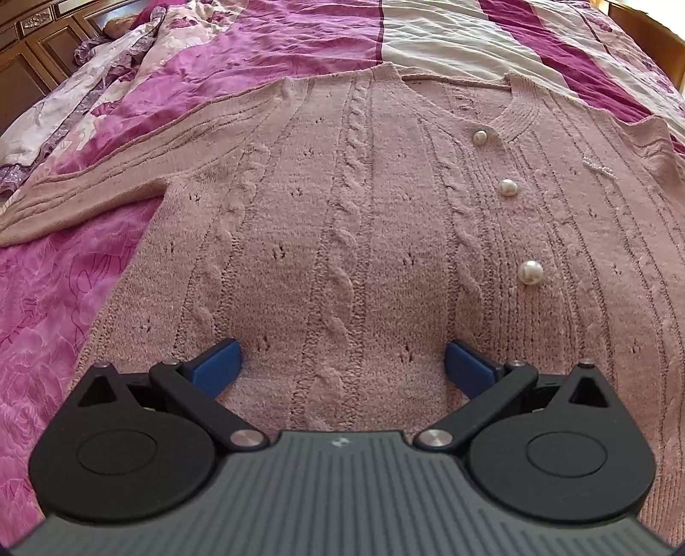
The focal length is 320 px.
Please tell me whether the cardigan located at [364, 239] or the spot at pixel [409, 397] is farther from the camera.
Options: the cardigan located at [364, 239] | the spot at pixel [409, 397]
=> the cardigan located at [364, 239]
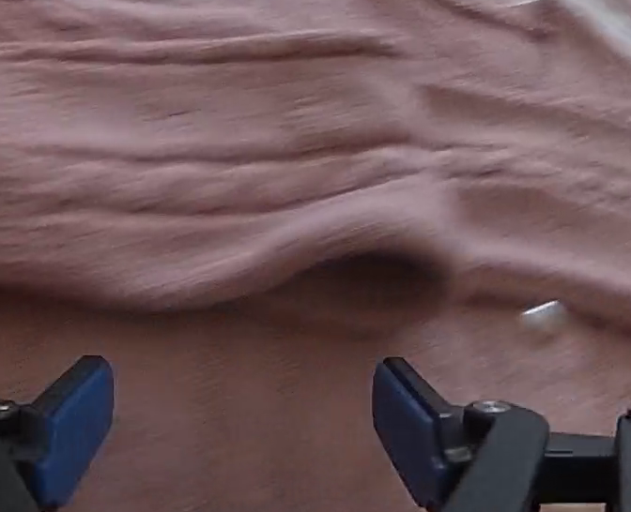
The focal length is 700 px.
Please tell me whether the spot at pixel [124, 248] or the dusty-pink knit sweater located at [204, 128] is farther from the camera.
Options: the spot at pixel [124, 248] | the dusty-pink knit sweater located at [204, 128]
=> the dusty-pink knit sweater located at [204, 128]
